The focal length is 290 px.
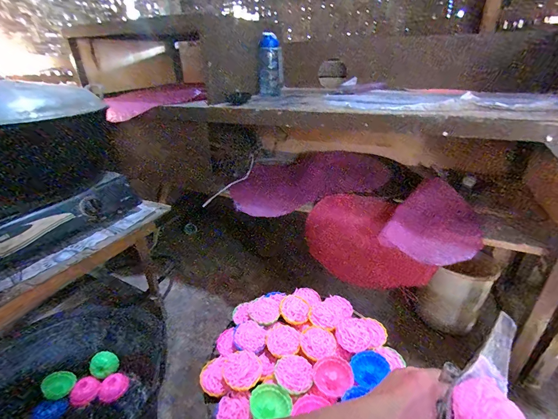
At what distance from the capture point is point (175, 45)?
4.778ft

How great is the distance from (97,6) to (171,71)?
1.251ft

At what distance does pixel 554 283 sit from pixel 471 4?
945 mm

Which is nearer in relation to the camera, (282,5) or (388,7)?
(388,7)

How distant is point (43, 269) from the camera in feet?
2.298

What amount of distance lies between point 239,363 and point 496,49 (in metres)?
1.304

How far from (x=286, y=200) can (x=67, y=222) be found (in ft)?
2.588

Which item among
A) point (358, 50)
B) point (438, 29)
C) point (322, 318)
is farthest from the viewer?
point (358, 50)

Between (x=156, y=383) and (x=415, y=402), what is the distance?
1.415 feet

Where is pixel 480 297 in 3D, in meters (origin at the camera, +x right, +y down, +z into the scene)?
(0.634, 0.276, 0.913)

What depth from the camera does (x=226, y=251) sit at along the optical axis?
1300mm

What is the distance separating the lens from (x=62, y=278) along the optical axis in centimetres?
71.2

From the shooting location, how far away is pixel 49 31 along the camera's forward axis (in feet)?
3.822

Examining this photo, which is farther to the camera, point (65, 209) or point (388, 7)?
point (388, 7)

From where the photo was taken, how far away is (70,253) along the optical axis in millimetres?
736

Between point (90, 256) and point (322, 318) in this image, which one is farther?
point (90, 256)

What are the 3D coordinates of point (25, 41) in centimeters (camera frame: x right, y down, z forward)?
(-105.8, -70.0, 120.9)

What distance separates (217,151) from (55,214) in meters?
0.523

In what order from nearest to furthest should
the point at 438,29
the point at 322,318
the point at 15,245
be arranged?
the point at 322,318 < the point at 15,245 < the point at 438,29

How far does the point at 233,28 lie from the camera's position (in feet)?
5.158

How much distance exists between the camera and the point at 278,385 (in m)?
0.450

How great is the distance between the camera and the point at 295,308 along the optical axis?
1.871 ft

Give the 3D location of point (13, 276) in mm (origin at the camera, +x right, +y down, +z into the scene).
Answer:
(-601, 152, 658)
